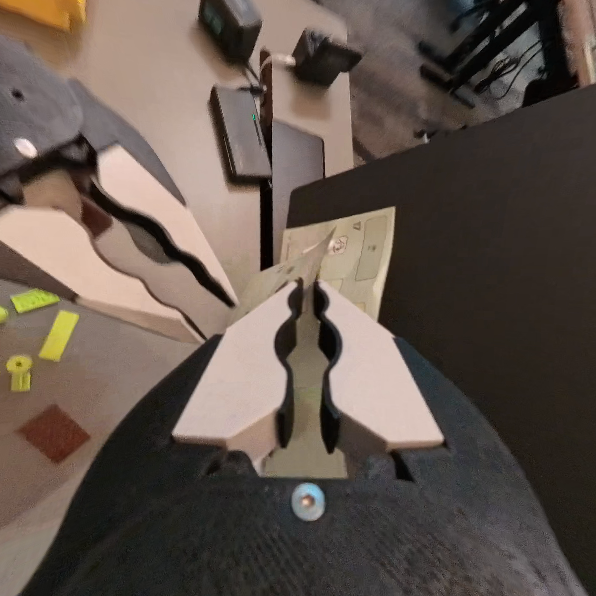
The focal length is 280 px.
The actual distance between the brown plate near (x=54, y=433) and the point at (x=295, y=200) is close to 0.321 m.
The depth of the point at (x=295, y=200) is 0.268 m.
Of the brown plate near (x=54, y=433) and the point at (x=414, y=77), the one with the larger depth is the point at (x=414, y=77).
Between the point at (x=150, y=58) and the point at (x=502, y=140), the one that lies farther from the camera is the point at (x=150, y=58).
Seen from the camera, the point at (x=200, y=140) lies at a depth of 0.396 m.
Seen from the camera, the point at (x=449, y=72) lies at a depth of 2.004 m.
